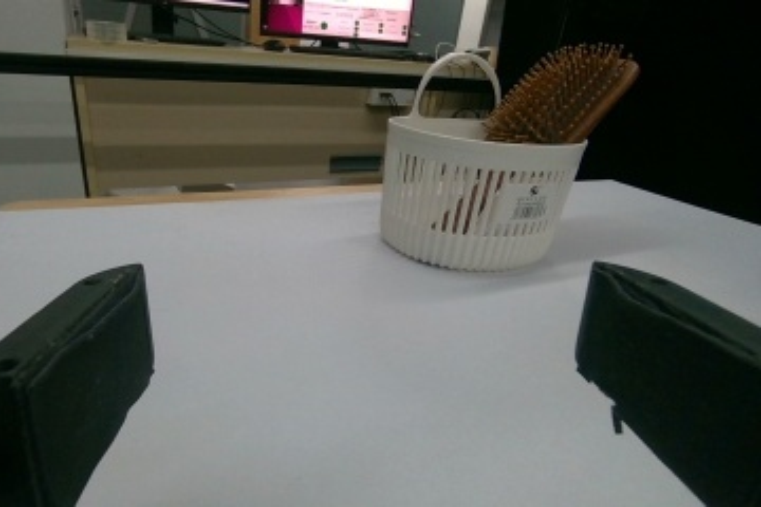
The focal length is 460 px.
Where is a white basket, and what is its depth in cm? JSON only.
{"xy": [476, 191], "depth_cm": 32.4}
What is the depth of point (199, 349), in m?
0.246
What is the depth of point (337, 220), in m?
0.442
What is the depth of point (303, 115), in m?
1.536
